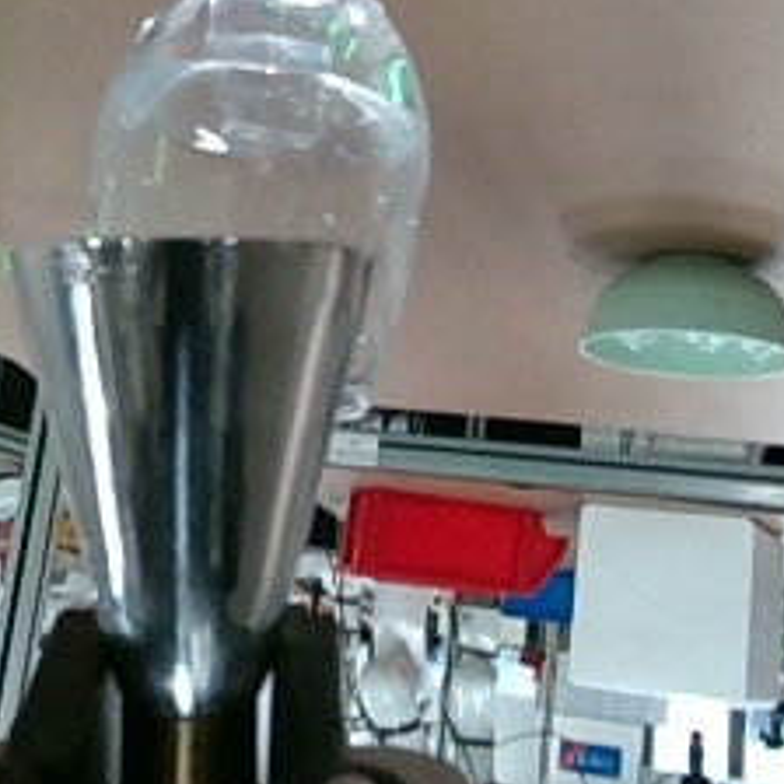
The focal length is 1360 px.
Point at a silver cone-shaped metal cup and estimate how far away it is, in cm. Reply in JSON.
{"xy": [190, 355], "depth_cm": 13.5}
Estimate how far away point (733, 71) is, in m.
0.569
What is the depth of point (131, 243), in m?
0.135
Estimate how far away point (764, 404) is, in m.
1.251
